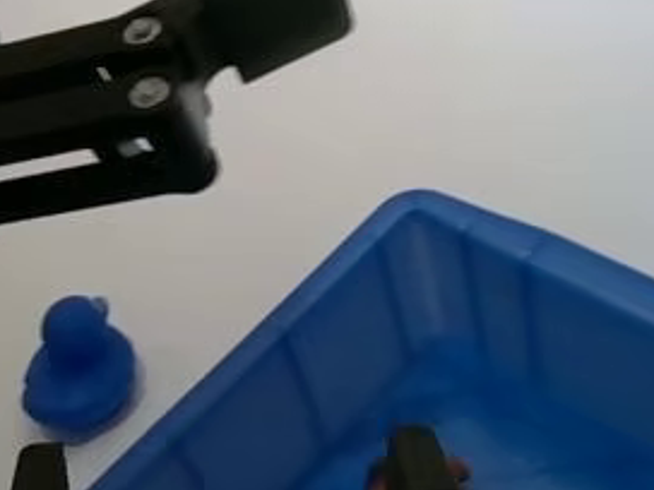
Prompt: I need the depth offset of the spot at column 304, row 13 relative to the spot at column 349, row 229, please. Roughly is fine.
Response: -31 centimetres

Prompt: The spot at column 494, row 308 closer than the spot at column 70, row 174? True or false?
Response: false

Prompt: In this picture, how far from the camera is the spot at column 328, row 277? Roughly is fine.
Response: 31 centimetres

